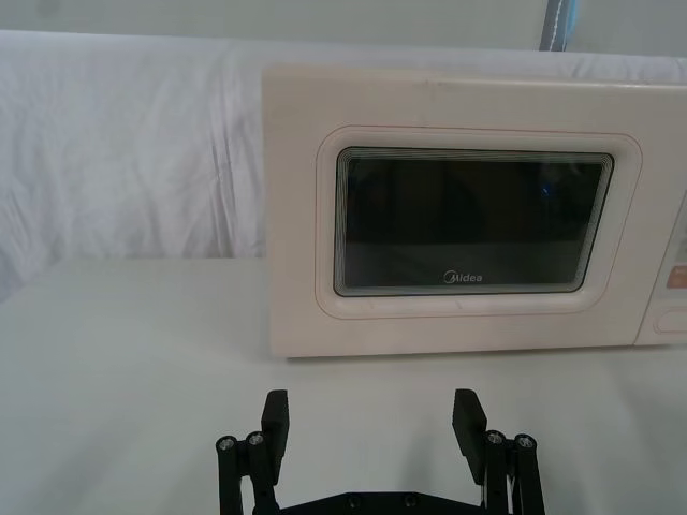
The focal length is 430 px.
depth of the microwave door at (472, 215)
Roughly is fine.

35 centimeters

